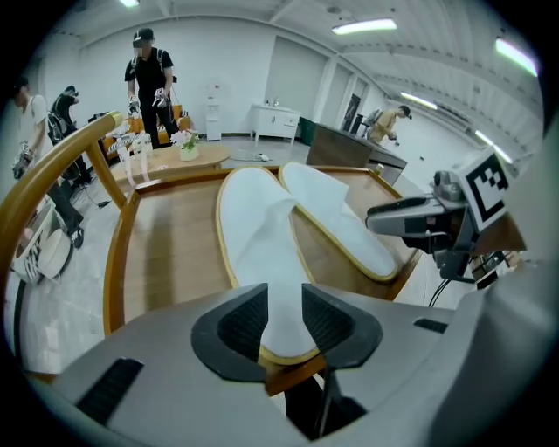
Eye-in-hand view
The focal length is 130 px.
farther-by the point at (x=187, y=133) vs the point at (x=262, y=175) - 38.6 cm.
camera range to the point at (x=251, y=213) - 17.7 cm.
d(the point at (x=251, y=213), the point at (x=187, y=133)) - 86.5 cm.
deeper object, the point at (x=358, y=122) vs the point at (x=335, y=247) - The point at (x=358, y=122).
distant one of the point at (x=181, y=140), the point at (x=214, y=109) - The point at (x=214, y=109).
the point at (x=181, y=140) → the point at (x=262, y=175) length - 76.1 cm.
